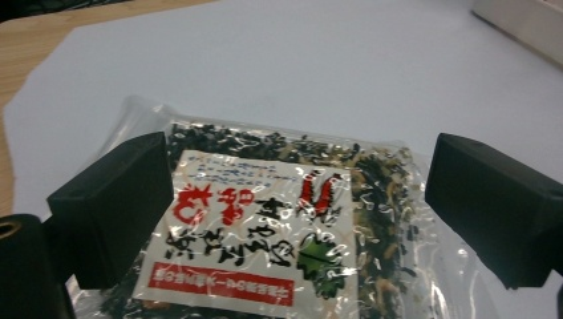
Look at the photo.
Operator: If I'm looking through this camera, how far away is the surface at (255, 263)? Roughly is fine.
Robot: Roughly 16cm from the viewpoint.
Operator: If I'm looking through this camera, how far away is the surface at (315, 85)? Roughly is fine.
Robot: Roughly 29cm from the viewpoint.
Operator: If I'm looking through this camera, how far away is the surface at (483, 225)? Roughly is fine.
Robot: Roughly 7cm from the viewpoint.
